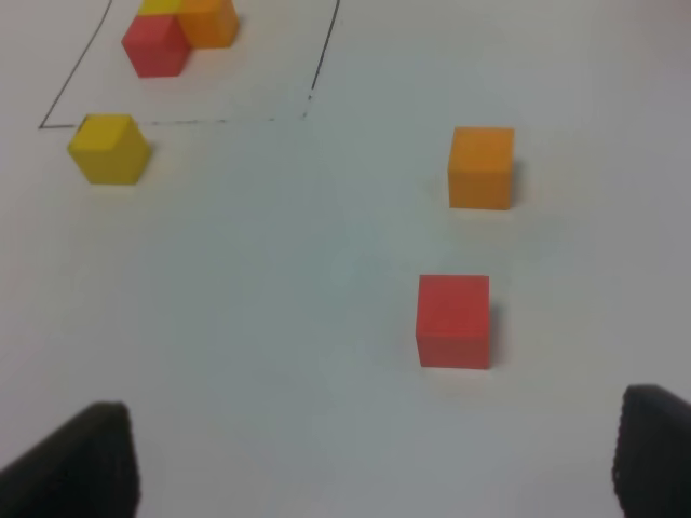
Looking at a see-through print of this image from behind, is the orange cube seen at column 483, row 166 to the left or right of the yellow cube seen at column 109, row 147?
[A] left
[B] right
[A] left
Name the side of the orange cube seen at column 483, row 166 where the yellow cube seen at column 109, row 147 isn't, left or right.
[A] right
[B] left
[A] right
